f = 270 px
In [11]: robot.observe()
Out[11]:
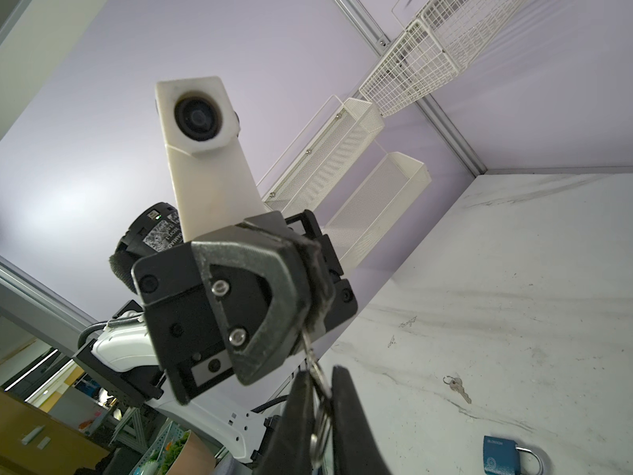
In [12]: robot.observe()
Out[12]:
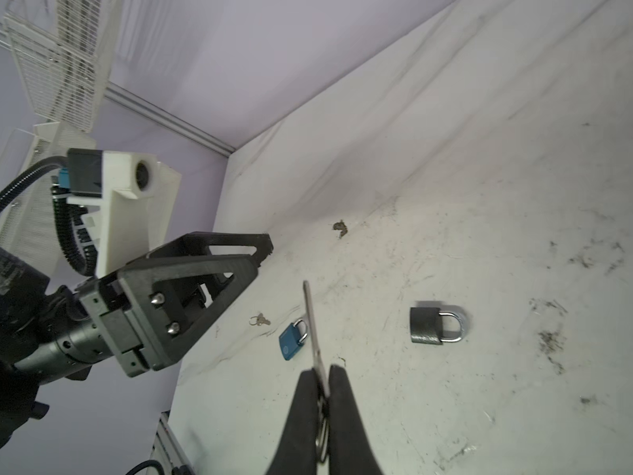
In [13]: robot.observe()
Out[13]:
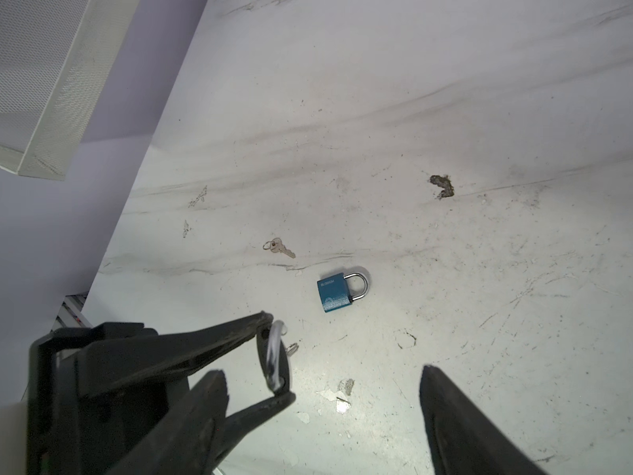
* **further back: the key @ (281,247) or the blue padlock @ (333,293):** the key
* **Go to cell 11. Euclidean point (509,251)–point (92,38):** 99 cm
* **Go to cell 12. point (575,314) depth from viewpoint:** 19 cm
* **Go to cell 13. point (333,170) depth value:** 36 cm
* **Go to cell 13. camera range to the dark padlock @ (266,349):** 13 cm
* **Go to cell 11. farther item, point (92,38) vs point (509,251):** point (92,38)
